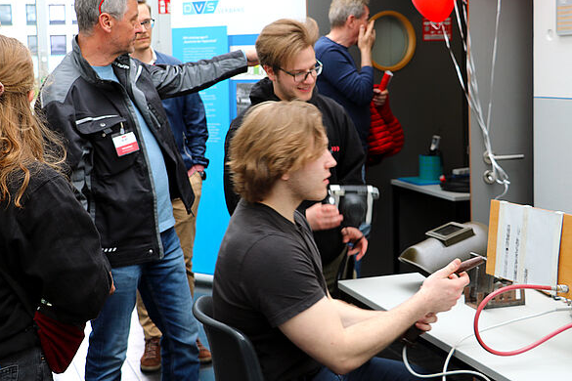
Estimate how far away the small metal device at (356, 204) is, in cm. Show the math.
Endpoints: (327, 197), (379, 197)
Physical span ≈ 14.9 cm
Span in pixels = 379 - 327 = 52 px
Focal length ≈ 730 px
Distance = focal length · physical span / span in pixels = 730 · 14.9 / 52 = 209.2 cm
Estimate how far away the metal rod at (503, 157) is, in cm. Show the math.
Endpoints: (482, 156), (524, 159)
Physical span ≈ 17.4 cm
Span in pixels = √((524 - 482)² + (159 - 156)²) = 42 px
Distance = focal length · physical span / span in pixels = 730 · 17.4 / 42 = 302.4 cm
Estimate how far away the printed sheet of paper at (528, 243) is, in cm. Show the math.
Endpoints: (529, 205), (522, 284)
Physical span ≈ 18.7 cm
Span in pixels = √((529 - 522)² + (284 - 205)²) = 79 px
Distance = focal length · physical span / span in pixels = 730 · 18.7 / 79 = 172.8 cm
